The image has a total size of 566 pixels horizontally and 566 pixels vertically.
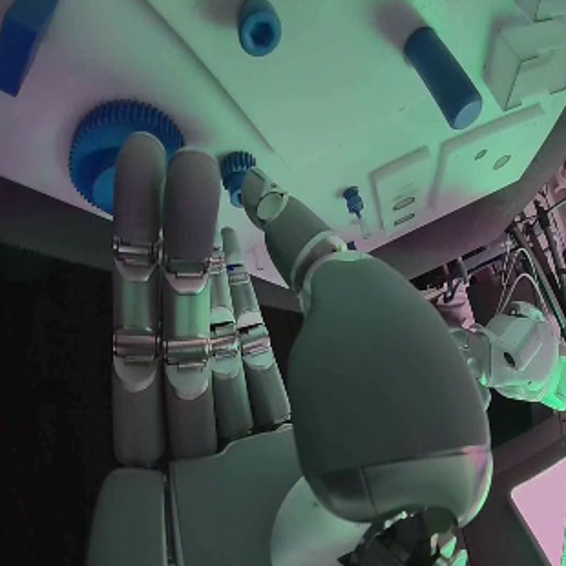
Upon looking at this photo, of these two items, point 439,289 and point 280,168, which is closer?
point 280,168

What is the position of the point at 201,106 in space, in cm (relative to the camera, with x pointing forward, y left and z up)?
(10.1, 3.8, 6.6)

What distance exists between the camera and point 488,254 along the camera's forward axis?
104.1 cm

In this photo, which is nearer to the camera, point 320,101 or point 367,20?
point 367,20

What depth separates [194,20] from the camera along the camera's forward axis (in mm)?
60

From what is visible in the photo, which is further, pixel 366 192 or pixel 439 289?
pixel 439 289

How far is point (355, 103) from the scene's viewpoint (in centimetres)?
10.6

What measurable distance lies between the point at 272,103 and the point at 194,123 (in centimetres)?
4.0

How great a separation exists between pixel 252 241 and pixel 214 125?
0.386 feet

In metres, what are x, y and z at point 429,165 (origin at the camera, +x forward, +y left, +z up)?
(0.175, -0.122, 0.080)

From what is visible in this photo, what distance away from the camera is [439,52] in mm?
69

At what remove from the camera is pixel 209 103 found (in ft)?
0.33

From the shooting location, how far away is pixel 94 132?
0.08 meters

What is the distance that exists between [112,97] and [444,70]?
0.14m

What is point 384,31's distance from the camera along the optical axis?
0.07 meters

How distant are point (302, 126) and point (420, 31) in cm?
6.7

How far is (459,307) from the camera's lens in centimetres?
140.7

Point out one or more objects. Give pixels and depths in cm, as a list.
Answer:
- blue gear (97, 150): 8.8 cm
